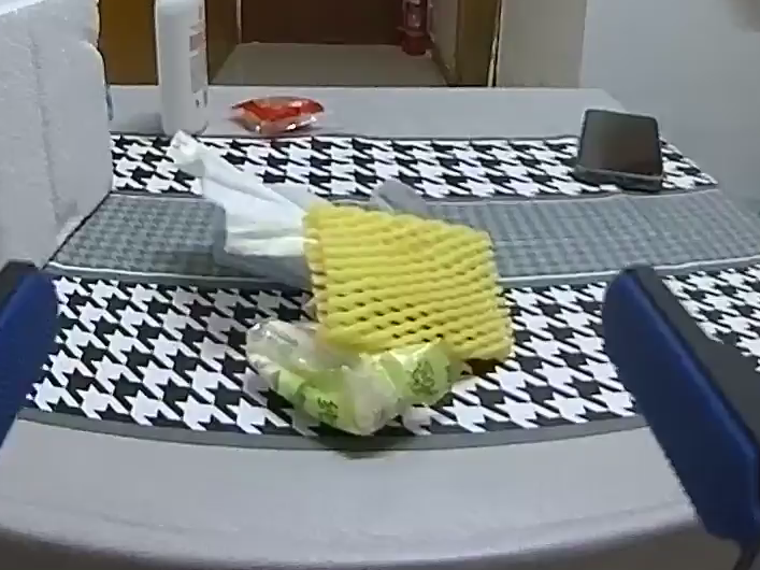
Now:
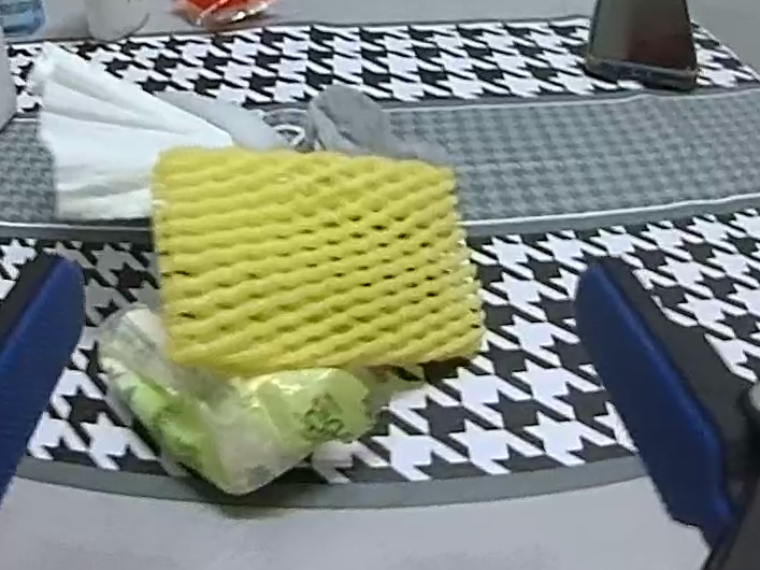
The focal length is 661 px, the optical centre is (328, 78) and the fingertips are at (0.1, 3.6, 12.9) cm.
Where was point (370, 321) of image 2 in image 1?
[443, 324]
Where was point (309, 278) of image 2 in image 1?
[406, 292]
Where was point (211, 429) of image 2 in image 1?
[349, 385]
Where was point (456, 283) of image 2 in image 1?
[493, 307]
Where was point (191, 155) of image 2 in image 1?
[329, 210]
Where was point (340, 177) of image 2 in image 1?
[419, 232]
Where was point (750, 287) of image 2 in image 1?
[701, 321]
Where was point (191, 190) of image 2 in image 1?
[334, 230]
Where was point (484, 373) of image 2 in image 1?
[513, 370]
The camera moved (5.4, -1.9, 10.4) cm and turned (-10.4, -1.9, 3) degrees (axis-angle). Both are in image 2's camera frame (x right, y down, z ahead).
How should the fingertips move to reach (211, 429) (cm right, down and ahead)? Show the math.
In image 1: (349, 385)
Lens distortion: large, but it has little effect on this depth
With the camera's turn undone = (349, 385) rotated by (10.4, 1.9, -3) degrees = (381, 248)
Parallax in y = 248 − 429 = -181 px
Pixels from centre = 248 − 78 = 170 px
Depth = (focal length × move down − pixels from centre × move ahead) ÷ parallax = (661 × (-1.9) − 170 × 10.4) ÷ (-181) = (-1255.9 − 1768) ÷ (-181) = -3023.9 ÷ (-181) = 16.7 cm
Right of the camera ≈ -3.3 cm
Down from the camera ≈ 10.0 cm
Offset = (right, down, depth) − fingertips = (-3.3, 10.0, 16.7) − (0.1, 3.6, 12.9) = (-3.4, 6.4, 3.8) cm
Between the fingers? no
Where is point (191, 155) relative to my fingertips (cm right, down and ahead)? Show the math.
In image 1: (329, 210)
Lens distortion: small
With the camera's turn undone = (329, 210) rotated by (10.4, 1.9, -3) degrees = (354, 88)
Parallax in x = 354 − 191 = 163 px
Pixels from centre = 354 − 328 = 26 px
Depth = (focal length × move right − pixels from centre × move ahead) ÷ parallax = (661 × 5.4 − 26 × 10.4) ÷ 163 = (3569.4 − 270.4) ÷ 163 = 3299 ÷ 163 = 20.2 cm
Right of the camera = (x − centre x) × depth ÷ focal length = (191 − 328) × 20.2 ÷ 661 = -4.2 cm
Down from the camera = (y − centre y) × depth ÷ focal length = (155 − 78) × 20.2 ÷ 661 = 2.4 cm
Offset = (right, down, depth) − fingertips = (-4.2, 2.4, 20.2) − (0.1, 3.6, 12.9) = (-4.3, -1.2, 7.3) cm
Between the fingers? no
